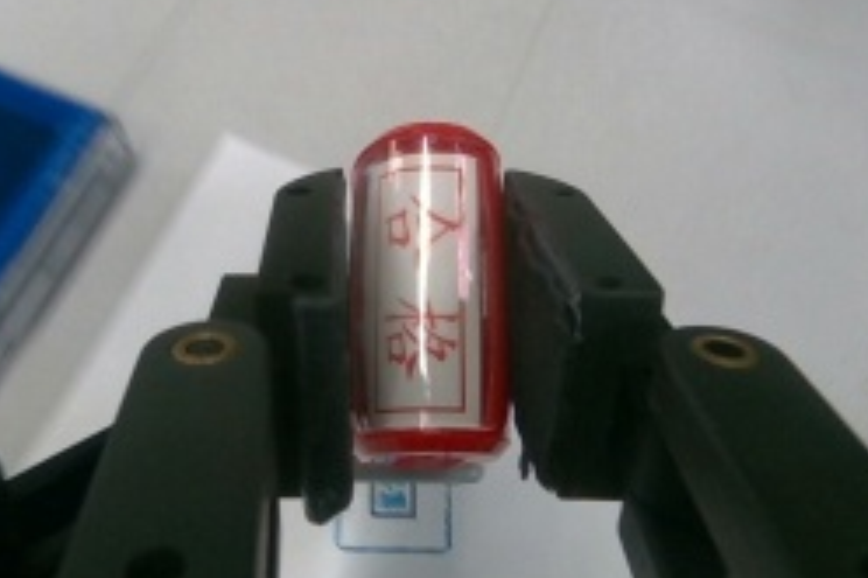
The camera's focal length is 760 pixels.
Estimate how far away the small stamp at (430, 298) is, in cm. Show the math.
True size ≈ 4.7 cm
Endpoints: (430, 124), (430, 464)
Apparent size = 464 - 124 = 340 px
Distance from the camera = focal length × true size / apparent size = 760 × 4.7 / 340 = 10.5 cm
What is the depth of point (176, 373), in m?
0.076
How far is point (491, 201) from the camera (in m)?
0.107
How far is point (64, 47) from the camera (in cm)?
20.0
